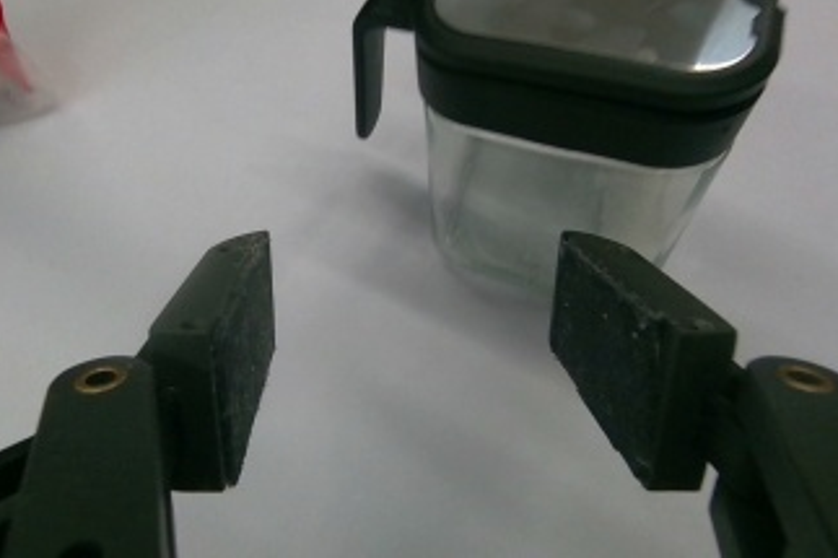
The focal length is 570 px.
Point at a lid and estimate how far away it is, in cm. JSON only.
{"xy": [631, 19], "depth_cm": 11.5}
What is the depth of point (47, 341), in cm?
19.3
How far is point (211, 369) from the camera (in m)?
0.07
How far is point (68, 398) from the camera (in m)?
0.06
